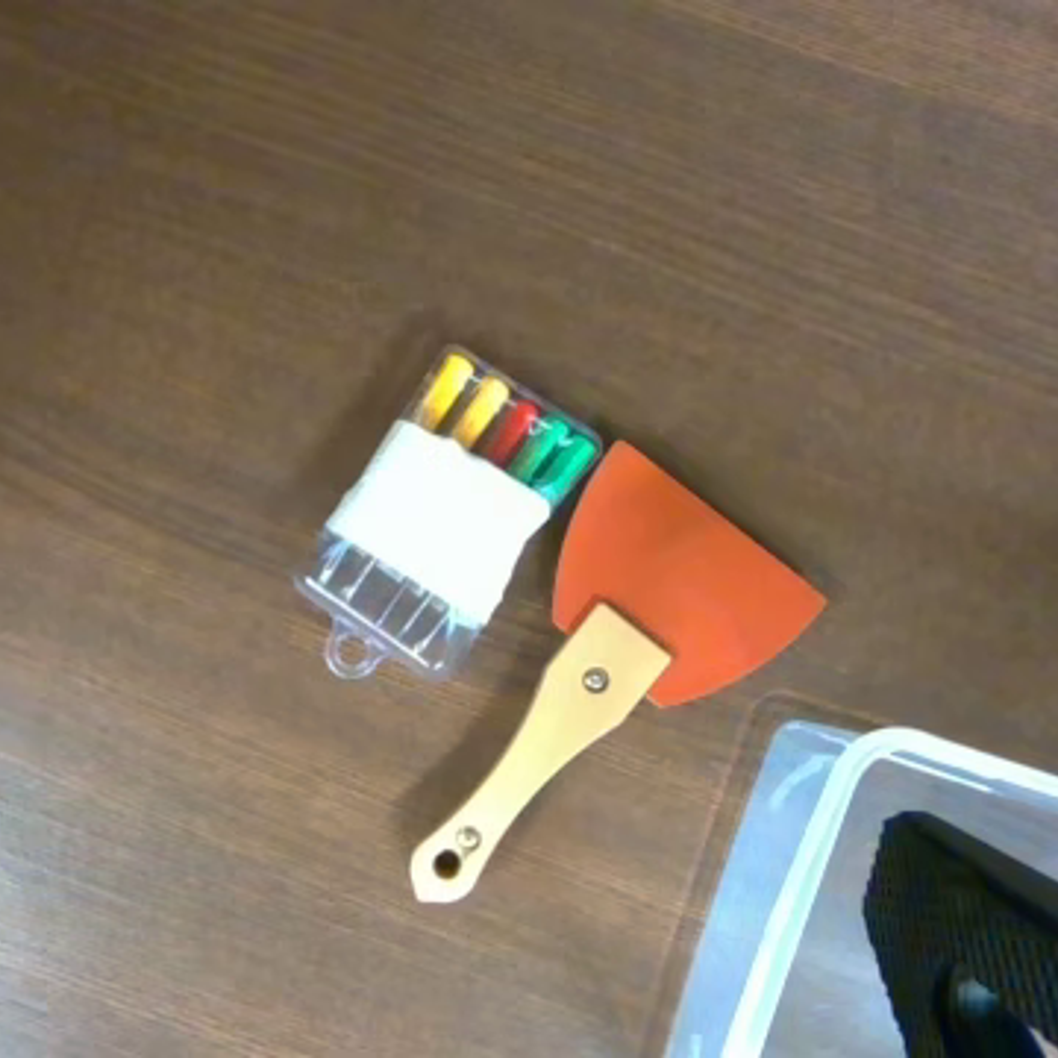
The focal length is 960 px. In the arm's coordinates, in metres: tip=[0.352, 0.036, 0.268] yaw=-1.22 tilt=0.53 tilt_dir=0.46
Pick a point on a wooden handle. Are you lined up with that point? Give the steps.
Wooden handle: at (609, 662)
Going straight down, the gripper lands at: (467, 670)
Gap right in the picture ≈ 0.054 m
Gap up in the picture ≈ 0.005 m
Picture right, in the arm's axes = (cos(yaw), sin(yaw)) = (cos(-1.22), sin(-1.22)) = (0.344, -0.939)
Picture up, in the arm's axes = (-sin(yaw), cos(yaw)) = (0.939, 0.344)
Move = gap right * picture right + gap up * picture up = 0.054 * (0.344, -0.939) + 0.005 * (0.939, 0.344) = (0.023, -0.049) m
Target = tip + move = (0.352, 0.036) + (0.023, -0.049) = (0.375, -0.013) m
Distance to move = sqrt(0.023^2 + (-0.049)^2) = 0.054 m
Lined up (within 0.02 m)? 0.054 >= 0.02, so no
